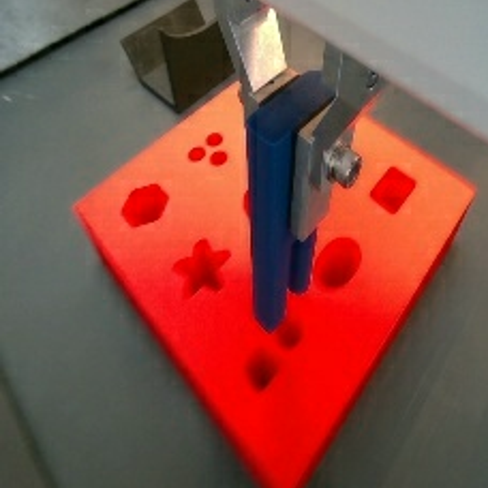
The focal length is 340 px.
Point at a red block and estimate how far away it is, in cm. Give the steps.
Location: (172, 225)
Edge pixels: (105, 181), (384, 350)
Size in the image = √((384 - 105)² + (350 - 181)²) = 326 px
Real size ≈ 23.4 cm
Distance from the camera = focal length × real size / size in the image = 340 × 23.4 / 326 = 24.4 cm
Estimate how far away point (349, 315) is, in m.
0.214
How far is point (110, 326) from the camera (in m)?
0.271
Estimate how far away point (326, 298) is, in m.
0.220
